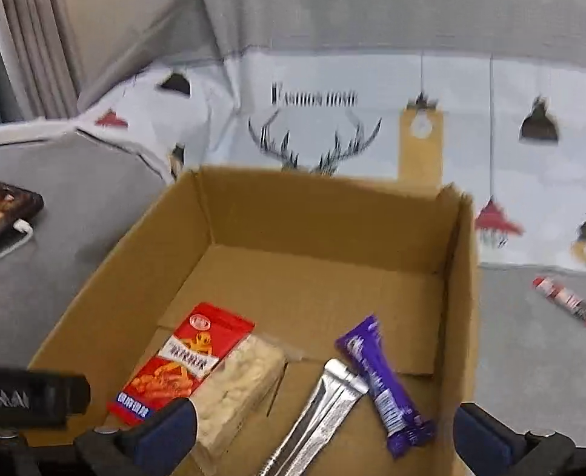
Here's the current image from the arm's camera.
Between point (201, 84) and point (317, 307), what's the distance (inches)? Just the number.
16
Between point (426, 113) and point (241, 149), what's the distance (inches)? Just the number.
11
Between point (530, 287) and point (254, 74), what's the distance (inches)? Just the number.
18
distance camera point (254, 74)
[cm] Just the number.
63
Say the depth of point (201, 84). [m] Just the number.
0.66
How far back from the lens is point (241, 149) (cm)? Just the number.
66
